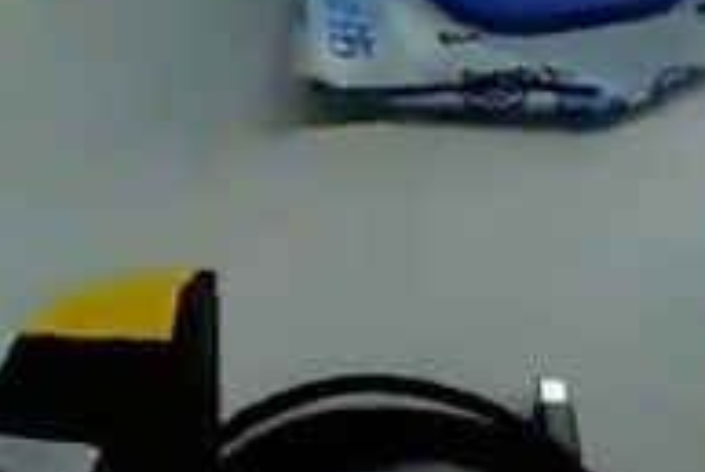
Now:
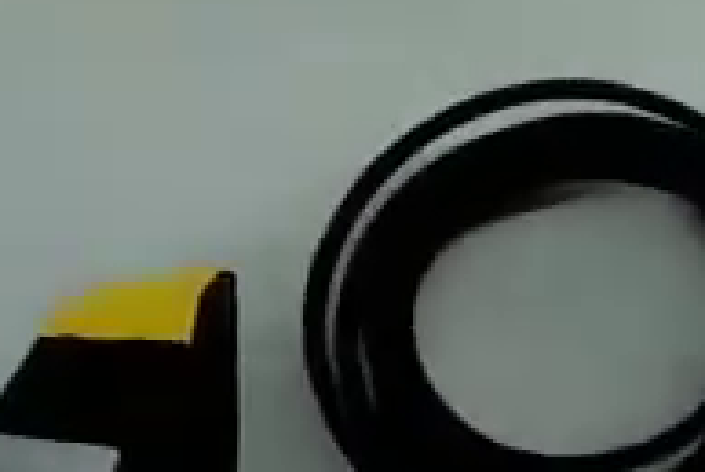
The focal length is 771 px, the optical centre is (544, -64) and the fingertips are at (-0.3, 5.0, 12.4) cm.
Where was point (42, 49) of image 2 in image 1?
out of view
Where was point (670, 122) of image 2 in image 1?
[470, 415]
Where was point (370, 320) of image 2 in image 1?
out of view
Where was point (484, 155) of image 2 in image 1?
[295, 438]
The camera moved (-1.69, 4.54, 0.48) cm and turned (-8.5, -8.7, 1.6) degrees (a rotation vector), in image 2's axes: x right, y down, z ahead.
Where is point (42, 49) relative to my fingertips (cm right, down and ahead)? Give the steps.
Same point in image 1: out of view, so can't triangulate
Depth ≈ 15.0 cm
Right of the camera ≈ -11.7 cm
Down from the camera ≈ 2.6 cm
From the fingertips = (right, down, depth) − fingertips = (-11.7, 2.6, 15.0) − (-0.3, 5.0, 12.4) = (-11.4, -2.4, 2.6) cm
If I closed now, would that point be between the fingertips? no
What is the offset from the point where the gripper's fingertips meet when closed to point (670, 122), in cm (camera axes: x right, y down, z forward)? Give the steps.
Same point in image 1: (470, 415)
Lens distortion: too large to triangulate
Depth ≈ 16.2 cm
Right of the camera = (x − centre x) × depth ÷ focal length = (670 − 544) × 16.2 ÷ 771 = 2.6 cm
Down from the camera = (y − centre y) × depth ÷ focal length = (122 − (-64)) × 16.2 ÷ 771 = 3.9 cm
From the fingertips = (right, down, depth) − fingertips = (2.6, 3.9, 16.2) − (-0.3, 5.0, 12.4) = (2.9, -1.1, 3.8) cm
If I closed now, would that point be between the fingertips? no
